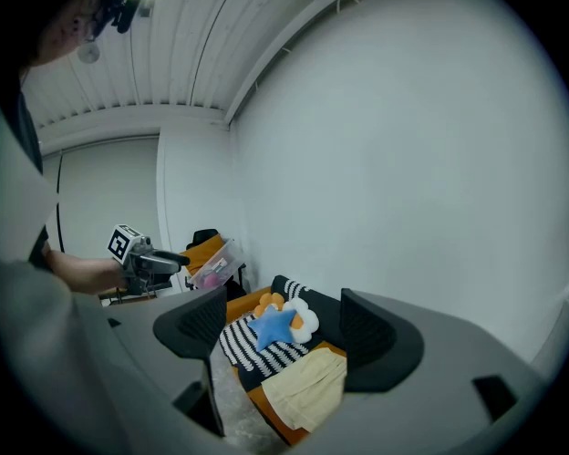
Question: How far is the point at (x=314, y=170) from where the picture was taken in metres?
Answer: Roughly 0.841 metres.

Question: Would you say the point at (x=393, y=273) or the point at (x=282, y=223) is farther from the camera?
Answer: It would be the point at (x=282, y=223).

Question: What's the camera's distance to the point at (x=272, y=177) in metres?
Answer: It's roughly 1.239 metres from the lens.

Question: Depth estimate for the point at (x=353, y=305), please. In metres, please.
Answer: Estimated at 0.067 metres.

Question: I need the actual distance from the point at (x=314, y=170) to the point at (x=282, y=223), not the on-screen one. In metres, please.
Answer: The distance is about 0.529 metres.

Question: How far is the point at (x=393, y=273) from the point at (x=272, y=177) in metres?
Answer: Roughly 1.169 metres in a straight line.

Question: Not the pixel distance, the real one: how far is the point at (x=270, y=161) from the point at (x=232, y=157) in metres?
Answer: About 1.029 metres apart.

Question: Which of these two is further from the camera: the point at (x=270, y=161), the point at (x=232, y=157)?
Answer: The point at (x=232, y=157) is further away.

